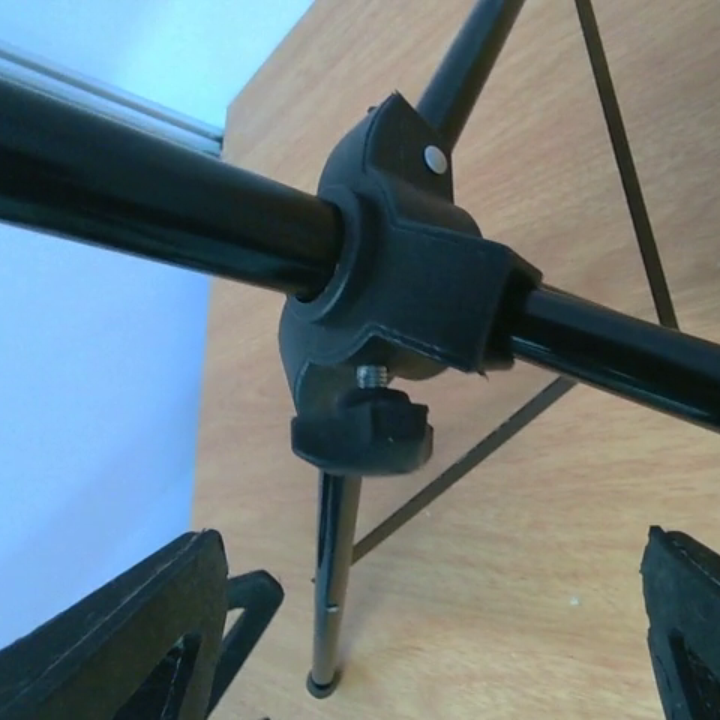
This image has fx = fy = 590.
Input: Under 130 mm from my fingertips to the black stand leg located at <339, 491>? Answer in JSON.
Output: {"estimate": true}
